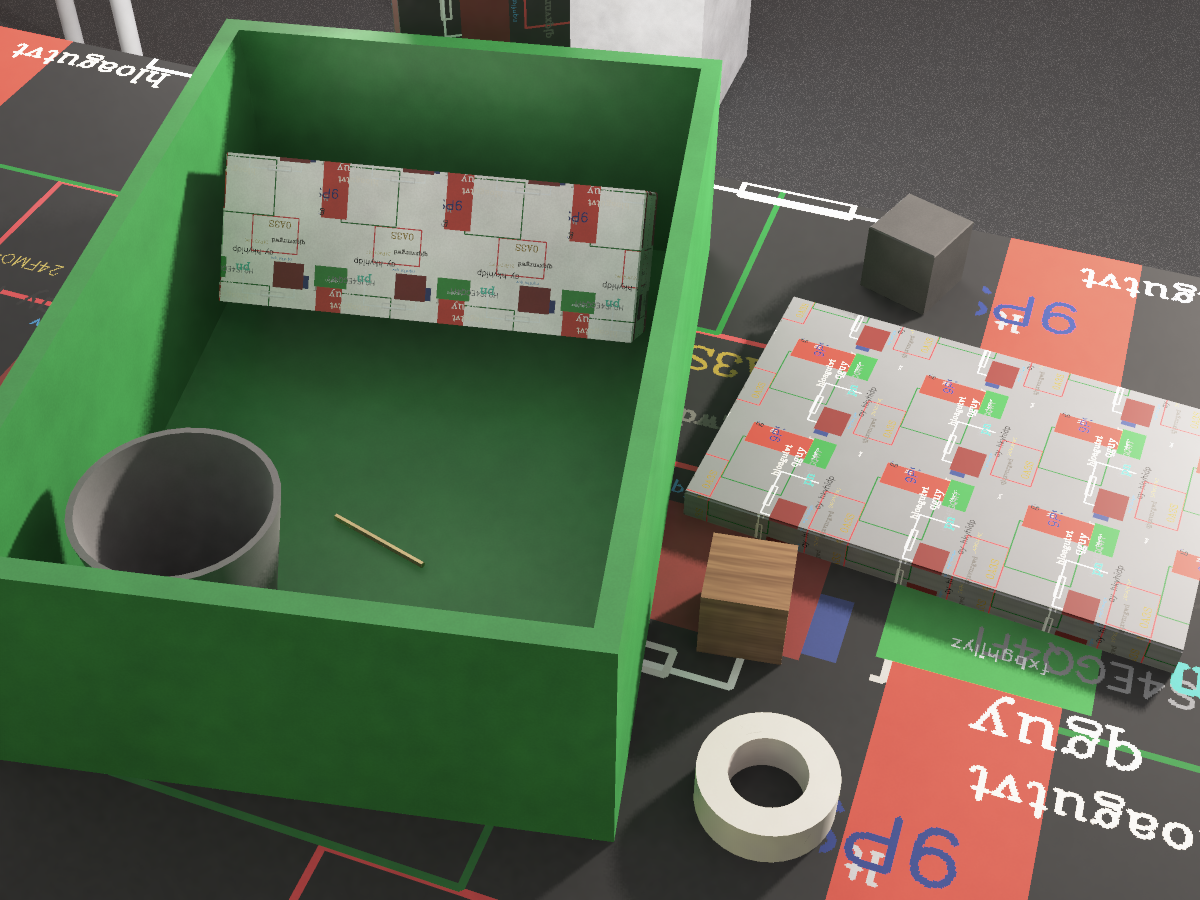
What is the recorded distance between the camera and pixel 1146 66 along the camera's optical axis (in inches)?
103.25

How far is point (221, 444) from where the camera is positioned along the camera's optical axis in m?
0.661

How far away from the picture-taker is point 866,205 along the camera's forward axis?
234.5 centimetres

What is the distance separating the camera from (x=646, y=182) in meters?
0.842

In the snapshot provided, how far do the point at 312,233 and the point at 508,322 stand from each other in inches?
4.15

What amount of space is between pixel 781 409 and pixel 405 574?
0.201 m

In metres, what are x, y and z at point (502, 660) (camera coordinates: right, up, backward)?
(-0.034, -0.073, -0.541)

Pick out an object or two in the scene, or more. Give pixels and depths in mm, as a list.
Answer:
- cup [181,509]: 681 mm

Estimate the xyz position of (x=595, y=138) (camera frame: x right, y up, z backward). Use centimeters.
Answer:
(-0.2, 16.4, -82.7)

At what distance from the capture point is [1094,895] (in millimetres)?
599

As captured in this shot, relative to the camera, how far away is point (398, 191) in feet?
2.486

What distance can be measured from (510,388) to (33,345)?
0.793 feet

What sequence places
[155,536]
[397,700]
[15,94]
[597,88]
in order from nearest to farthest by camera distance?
[397,700] → [155,536] → [597,88] → [15,94]

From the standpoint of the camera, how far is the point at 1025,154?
2440 mm

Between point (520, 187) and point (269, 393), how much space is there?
0.166 m

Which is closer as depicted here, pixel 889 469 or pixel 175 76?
pixel 889 469

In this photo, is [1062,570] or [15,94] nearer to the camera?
[1062,570]

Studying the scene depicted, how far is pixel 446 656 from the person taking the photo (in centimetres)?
54.5
